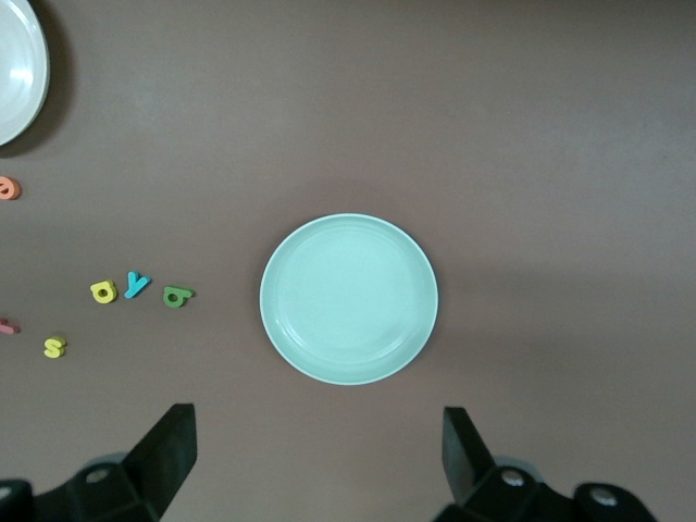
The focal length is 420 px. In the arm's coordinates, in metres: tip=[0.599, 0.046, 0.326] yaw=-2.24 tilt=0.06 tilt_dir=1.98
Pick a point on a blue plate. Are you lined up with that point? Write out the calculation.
Blue plate: at (349, 287)
Spot straight below the gripper: (346, 267)
Error right in the image ≈ 0.003 m
Error up in the image ≈ -0.023 m
Image right, in the arm's axes = (cos(yaw), sin(yaw)) = (cos(-2.24), sin(-2.24)) = (-0.620, -0.784)
Image up, in the arm's axes = (-sin(yaw), cos(yaw)) = (0.784, -0.620)
Move = error right · image right + error up · image up = 0.003 · (-0.620, -0.784) + (-0.023) · (0.784, -0.620) = (-0.020, 0.012) m
New position = tip + move = (0.599, 0.046) + (-0.020, 0.012) = (0.579, 0.058) m
Length of the move = √((-0.020)² + 0.012²) = 0.023 m
Lined up (within 0.02 m)? 0.023 ≥ 0.02, so no
